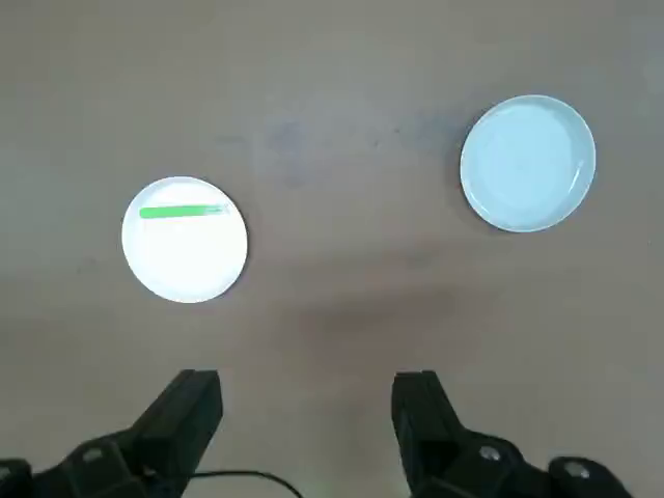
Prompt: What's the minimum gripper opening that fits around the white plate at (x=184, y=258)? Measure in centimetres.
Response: Best guess: 19.0 cm.

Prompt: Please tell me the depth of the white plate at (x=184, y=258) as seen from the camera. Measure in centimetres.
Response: 59.4 cm or so.

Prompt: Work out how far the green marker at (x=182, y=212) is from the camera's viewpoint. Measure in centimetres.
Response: That's 58.3 cm.

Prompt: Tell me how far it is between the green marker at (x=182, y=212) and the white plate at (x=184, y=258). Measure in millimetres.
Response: approx 69 mm

